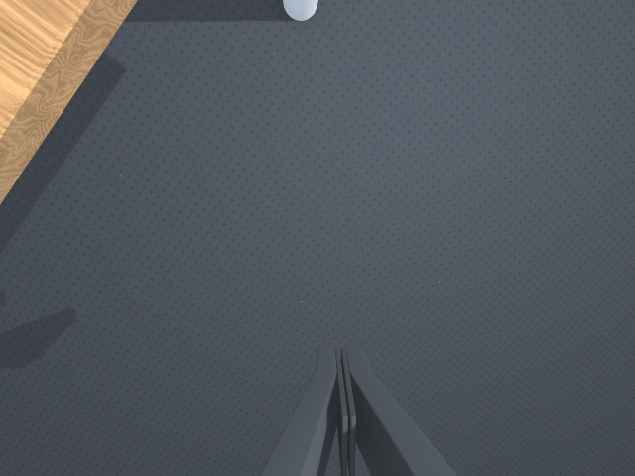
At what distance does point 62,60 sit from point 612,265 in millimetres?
1546

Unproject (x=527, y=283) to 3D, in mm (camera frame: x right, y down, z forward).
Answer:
(699, 150, 1194)

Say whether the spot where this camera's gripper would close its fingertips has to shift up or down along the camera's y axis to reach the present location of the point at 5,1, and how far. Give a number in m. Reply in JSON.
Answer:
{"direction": "up", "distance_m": 0.139}

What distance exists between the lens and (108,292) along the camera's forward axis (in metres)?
1.05

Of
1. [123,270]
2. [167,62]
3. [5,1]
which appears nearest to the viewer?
[5,1]

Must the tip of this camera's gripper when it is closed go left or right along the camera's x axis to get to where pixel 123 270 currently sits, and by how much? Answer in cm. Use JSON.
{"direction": "left", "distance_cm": 57.2}

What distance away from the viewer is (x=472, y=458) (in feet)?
4.36

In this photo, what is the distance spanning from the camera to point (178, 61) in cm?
94.0

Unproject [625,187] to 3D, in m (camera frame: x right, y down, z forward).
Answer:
(0.995, -0.162, 1.158)

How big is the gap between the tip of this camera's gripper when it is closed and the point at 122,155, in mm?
1029

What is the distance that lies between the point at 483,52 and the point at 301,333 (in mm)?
993

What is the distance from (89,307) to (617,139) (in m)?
1.69

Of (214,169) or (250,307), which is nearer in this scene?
(214,169)

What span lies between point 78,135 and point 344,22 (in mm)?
771

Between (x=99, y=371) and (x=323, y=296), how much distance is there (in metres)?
0.72

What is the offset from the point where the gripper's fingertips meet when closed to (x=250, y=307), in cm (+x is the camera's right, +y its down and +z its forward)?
(-21.6, 16.2, 96.5)

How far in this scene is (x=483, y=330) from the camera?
1215 mm

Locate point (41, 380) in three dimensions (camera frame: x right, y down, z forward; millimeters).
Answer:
(-837, 431, 1086)

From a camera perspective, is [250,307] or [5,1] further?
[250,307]

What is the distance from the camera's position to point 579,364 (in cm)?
128.8

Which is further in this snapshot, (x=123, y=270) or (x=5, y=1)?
(x=123, y=270)

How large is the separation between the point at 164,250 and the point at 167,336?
27.3cm

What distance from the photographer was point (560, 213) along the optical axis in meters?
1.15

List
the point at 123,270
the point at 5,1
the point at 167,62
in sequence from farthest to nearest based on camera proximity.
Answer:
the point at 123,270, the point at 167,62, the point at 5,1

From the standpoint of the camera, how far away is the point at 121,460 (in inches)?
46.19

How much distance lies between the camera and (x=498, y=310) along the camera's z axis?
3.953 feet

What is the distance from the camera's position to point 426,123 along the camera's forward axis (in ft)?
3.43
